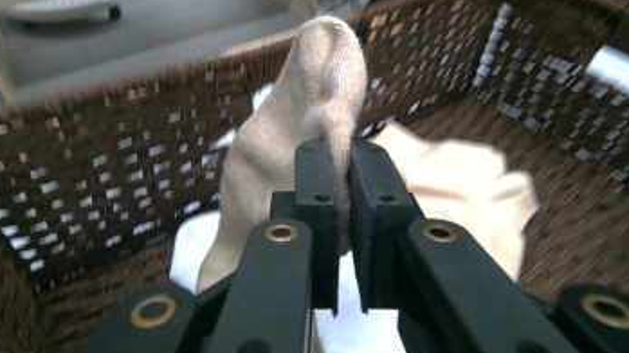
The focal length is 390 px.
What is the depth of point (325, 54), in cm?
11.0
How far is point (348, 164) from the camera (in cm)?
10.2
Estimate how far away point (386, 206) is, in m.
0.078
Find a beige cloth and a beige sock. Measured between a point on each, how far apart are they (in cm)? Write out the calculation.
Beige cloth: pixel (473, 195), depth ≈ 25.2 cm
Beige sock: pixel (262, 150), depth ≈ 12.7 cm
Offset across the image ≈ 12.8 cm
Depth offset = 25.2 - 12.7 = 12.5 cm
Total distance = sqrt(offset across the image^2 + depth offset^2) = sqrt(12.8^2 + 12.5^2) = 17.9 cm
